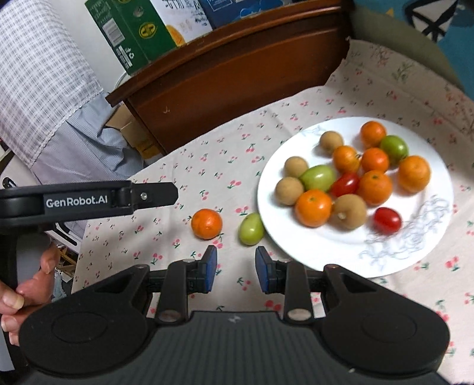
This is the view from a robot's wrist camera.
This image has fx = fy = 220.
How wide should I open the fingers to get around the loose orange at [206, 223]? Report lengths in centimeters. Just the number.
3.4
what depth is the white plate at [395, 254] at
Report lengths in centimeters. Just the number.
13.1
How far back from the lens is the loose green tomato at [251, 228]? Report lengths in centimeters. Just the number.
20.1
